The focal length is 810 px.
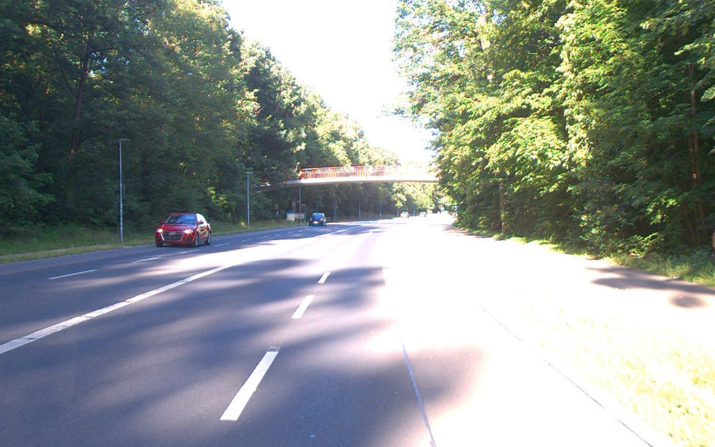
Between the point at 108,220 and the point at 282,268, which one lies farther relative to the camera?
the point at 108,220

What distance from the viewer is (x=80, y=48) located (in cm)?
4453

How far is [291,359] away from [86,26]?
1351 inches

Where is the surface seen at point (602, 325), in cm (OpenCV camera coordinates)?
(324, 128, 1064)

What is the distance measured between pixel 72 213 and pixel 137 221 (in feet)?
25.4

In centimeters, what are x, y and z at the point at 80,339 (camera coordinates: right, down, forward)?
(-329, 130, 973)

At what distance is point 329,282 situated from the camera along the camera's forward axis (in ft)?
59.2

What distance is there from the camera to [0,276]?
18528 millimetres

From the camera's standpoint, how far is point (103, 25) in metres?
39.6

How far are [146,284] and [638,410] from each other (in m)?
12.3

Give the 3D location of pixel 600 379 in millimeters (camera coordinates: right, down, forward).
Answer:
(2306, 1415, 7654)

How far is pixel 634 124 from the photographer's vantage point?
20355mm

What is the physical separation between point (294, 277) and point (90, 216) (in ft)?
96.0

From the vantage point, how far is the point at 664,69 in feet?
67.5

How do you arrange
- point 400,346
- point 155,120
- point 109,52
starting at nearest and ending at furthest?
1. point 400,346
2. point 109,52
3. point 155,120

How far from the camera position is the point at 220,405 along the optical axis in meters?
6.51

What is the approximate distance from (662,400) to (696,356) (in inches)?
62.2

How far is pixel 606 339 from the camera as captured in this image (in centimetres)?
979

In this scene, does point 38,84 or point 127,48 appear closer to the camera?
point 127,48

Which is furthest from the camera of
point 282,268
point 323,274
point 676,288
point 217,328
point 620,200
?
point 620,200

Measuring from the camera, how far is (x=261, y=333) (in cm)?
1043

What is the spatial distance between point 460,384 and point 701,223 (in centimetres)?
1751

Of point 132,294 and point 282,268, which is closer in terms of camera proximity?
point 132,294
